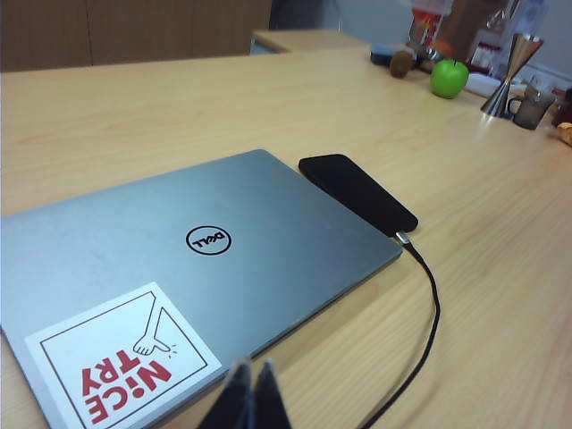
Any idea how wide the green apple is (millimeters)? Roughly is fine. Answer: 76
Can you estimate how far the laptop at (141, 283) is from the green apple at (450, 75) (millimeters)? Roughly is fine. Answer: 819
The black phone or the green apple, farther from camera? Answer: green apple
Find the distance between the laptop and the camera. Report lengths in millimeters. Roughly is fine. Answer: 313
